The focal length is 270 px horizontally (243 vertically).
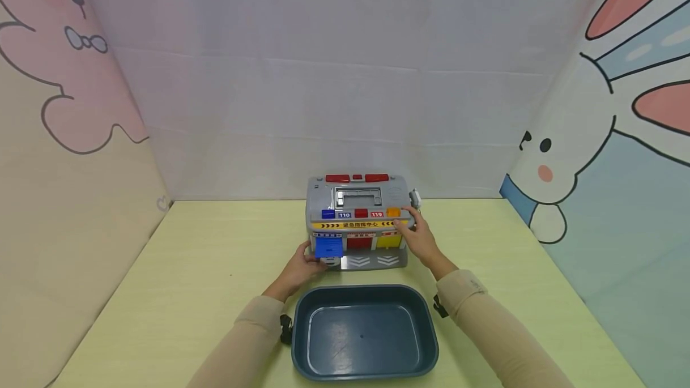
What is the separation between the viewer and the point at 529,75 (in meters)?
0.621

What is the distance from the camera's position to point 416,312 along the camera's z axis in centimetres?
52.4

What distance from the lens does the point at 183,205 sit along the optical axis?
76.5 centimetres

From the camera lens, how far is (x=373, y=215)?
0.582 meters

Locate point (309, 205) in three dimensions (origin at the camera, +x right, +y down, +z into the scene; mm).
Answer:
(-78, 29, 596)

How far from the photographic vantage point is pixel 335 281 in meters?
0.594

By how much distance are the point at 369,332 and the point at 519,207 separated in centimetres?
56.6

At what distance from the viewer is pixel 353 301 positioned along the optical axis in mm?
534

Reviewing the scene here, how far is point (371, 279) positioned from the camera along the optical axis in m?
0.606

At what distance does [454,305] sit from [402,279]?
17.1 cm

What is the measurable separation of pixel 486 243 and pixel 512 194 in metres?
0.197

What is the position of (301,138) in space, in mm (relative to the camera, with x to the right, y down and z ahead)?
(-112, -158, 688)

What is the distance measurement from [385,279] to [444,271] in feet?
0.511

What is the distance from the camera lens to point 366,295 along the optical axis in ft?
1.749

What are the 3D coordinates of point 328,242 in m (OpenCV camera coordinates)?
(-0.035, 0.110, 0.551)

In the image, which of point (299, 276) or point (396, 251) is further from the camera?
point (396, 251)

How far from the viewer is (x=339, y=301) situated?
1.760 ft

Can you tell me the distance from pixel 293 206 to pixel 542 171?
664 millimetres

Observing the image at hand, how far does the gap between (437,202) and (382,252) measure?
31.6cm
